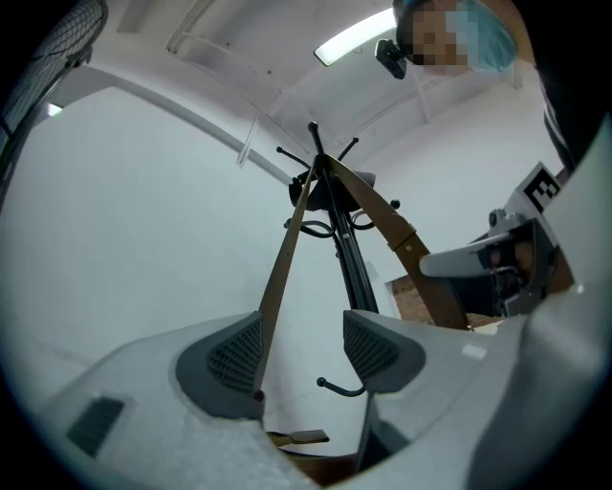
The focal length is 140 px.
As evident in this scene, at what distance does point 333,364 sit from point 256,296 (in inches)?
20.19

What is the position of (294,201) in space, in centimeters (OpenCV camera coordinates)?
(-3.4, -11.5, 38.7)

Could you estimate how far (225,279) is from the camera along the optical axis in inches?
17.01

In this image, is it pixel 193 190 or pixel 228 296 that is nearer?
pixel 228 296

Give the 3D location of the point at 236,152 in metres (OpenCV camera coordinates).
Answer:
(-0.431, -0.561, 0.758)

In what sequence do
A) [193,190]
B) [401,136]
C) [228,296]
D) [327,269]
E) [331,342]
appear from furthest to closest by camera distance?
[401,136]
[327,269]
[331,342]
[193,190]
[228,296]

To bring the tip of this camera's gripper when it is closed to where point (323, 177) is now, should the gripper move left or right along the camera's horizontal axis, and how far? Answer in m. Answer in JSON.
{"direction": "right", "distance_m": 0.031}

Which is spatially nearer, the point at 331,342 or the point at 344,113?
the point at 331,342

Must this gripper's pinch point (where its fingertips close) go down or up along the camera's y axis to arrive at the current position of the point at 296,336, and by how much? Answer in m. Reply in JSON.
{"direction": "down", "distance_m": 0.326}

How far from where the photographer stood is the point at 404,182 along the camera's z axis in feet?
4.827

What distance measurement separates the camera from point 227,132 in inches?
26.54

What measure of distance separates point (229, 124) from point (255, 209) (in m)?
0.716

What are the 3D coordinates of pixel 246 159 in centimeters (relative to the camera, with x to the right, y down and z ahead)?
(-36.9, -51.5, 77.7)

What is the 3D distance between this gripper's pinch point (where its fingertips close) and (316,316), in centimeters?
62.7

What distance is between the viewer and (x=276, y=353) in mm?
431

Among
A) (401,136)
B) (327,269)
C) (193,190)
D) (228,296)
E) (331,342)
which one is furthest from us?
(401,136)

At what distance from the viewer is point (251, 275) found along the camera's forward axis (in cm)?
51.8

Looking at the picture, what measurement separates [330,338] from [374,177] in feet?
2.395

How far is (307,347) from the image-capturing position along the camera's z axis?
532 millimetres

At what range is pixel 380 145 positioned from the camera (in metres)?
1.798

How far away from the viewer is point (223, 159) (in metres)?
0.650

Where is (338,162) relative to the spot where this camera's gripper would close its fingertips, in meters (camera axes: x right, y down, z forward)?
(0.044, -0.186, 0.106)

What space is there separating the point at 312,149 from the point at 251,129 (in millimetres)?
1101

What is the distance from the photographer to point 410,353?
37 millimetres

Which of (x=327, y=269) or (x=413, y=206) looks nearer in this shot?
(x=327, y=269)

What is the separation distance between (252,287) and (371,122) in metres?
2.334

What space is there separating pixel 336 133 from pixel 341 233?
80.62 inches
